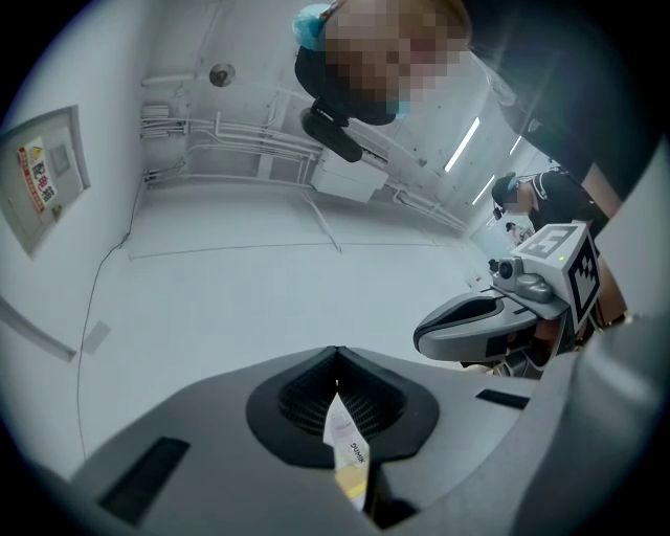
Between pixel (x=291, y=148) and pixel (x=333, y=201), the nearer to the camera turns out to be pixel (x=291, y=148).
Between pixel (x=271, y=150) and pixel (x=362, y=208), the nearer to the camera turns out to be pixel (x=271, y=150).
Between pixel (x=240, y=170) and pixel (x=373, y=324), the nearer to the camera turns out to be pixel (x=373, y=324).
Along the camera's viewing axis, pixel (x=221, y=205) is 126 cm out.
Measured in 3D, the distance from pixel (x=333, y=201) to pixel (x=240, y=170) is 133 cm.
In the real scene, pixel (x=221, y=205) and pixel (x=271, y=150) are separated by 83 cm, point to point.
